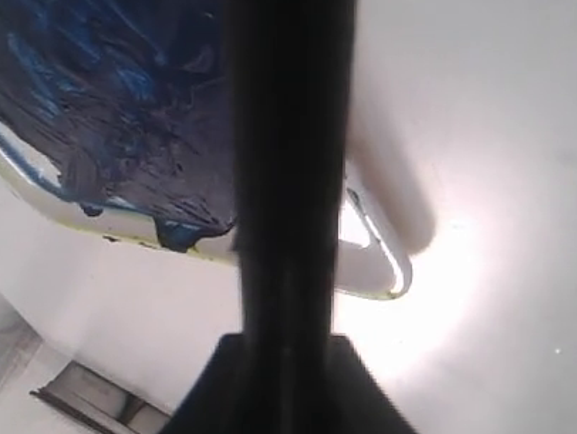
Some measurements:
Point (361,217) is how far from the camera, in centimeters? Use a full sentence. The camera is separated from point (361,217) by 21.9 centimeters.
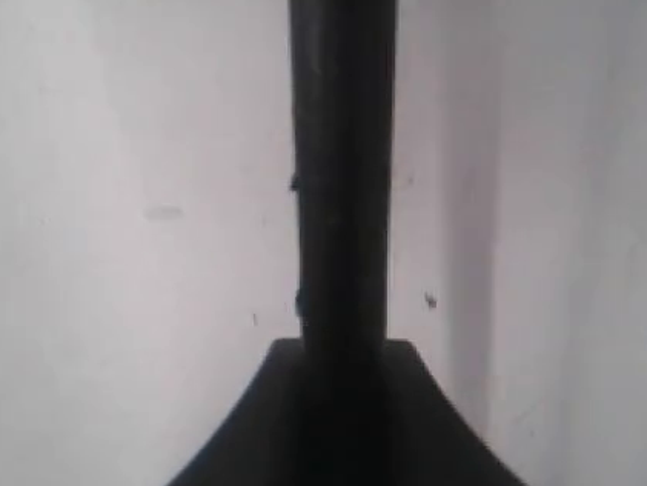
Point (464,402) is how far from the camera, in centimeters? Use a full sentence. The camera is separated from point (464,402) by 19.5 centimeters.
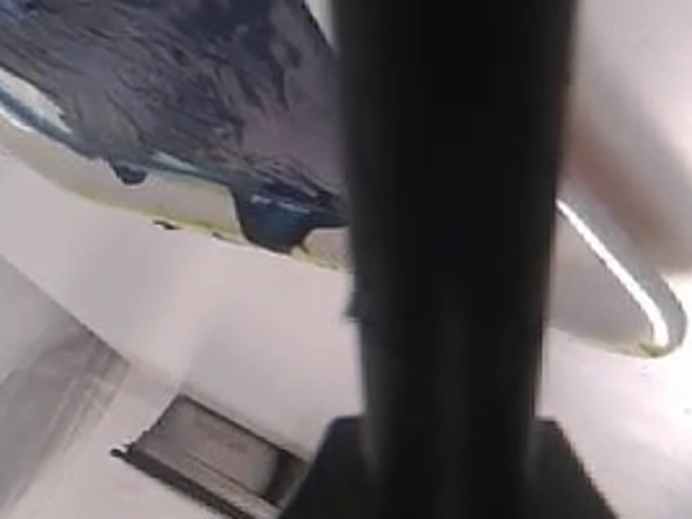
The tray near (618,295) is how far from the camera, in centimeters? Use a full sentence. The camera is separated from the tray near (618,295) by 22.6 centimeters.
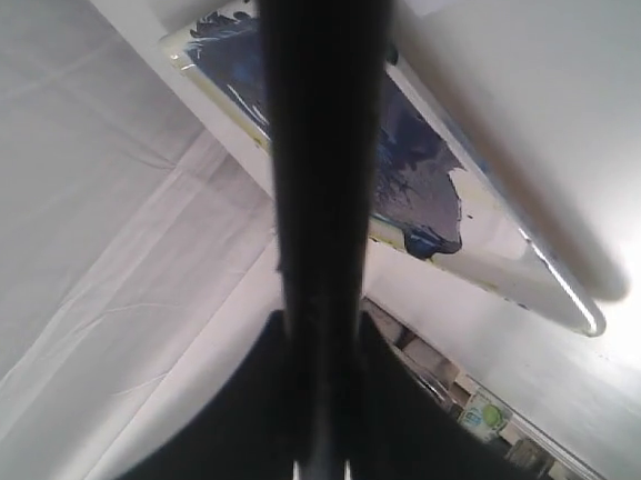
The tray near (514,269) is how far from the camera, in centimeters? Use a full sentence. The camera is separated from the tray near (514,269) by 26.2 centimeters.
